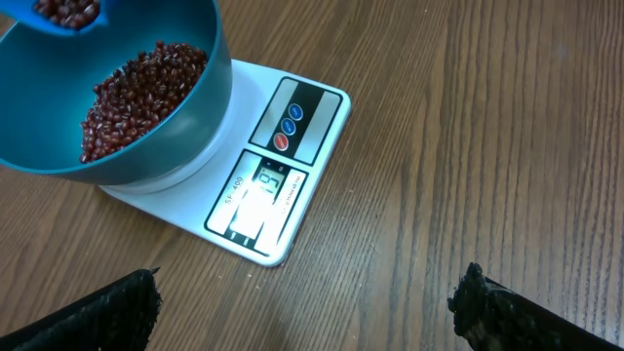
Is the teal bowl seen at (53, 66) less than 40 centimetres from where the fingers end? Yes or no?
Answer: yes
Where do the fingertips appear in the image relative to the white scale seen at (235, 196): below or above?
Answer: The fingertips appear below the white scale seen at (235, 196) in the image.
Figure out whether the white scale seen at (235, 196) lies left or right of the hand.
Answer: Looks like left.
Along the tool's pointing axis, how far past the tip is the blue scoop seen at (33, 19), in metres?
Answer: 0.163 metres from the fingertips.
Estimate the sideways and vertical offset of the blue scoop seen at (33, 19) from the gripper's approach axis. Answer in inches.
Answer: Shift 7.3 inches left and 2.9 inches up.
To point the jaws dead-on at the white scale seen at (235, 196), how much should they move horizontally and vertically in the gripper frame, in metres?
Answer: Move 0.058 metres left and 0.045 metres down.
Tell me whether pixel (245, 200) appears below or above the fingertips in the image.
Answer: In the image, pixel (245, 200) is above the fingertips.
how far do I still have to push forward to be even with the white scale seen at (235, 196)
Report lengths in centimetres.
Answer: Close to 13.5 centimetres.
